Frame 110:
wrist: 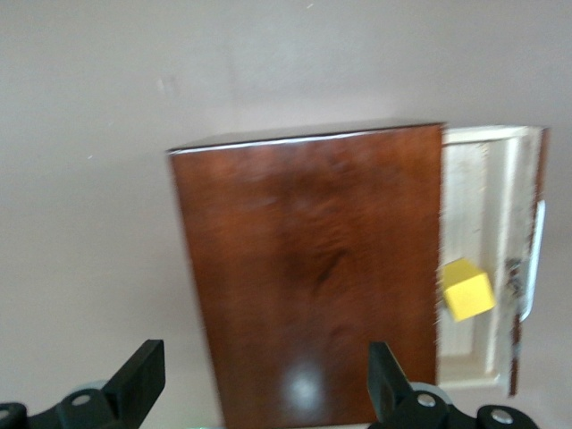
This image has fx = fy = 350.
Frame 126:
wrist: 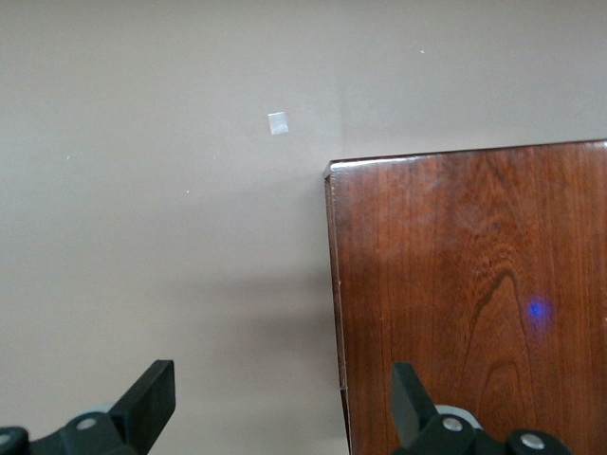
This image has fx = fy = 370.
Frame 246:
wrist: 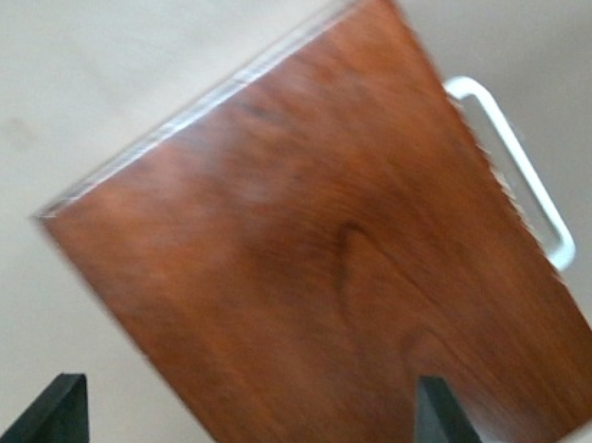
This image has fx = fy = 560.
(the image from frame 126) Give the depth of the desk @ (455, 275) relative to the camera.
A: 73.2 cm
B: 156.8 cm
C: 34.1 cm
C: 34.1 cm

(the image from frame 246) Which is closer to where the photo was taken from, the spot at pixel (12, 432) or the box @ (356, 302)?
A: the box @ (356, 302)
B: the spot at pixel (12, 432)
B: the spot at pixel (12, 432)

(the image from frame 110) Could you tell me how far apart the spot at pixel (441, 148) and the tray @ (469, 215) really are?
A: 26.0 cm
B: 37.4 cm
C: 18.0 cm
C: 18.0 cm

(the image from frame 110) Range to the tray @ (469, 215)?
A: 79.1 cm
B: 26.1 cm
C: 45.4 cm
C: 45.4 cm

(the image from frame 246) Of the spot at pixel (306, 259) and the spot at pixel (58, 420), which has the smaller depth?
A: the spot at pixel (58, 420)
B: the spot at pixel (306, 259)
A: the spot at pixel (58, 420)

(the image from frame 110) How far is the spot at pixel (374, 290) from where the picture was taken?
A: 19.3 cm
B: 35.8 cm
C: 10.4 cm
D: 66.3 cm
B: 35.8 cm

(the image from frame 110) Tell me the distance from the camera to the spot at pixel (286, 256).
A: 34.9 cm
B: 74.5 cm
A: 34.9 cm

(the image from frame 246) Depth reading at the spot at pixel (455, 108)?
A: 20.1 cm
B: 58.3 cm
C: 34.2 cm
C: 34.2 cm

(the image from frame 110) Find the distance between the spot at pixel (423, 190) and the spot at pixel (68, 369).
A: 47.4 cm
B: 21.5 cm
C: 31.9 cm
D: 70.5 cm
D: 70.5 cm

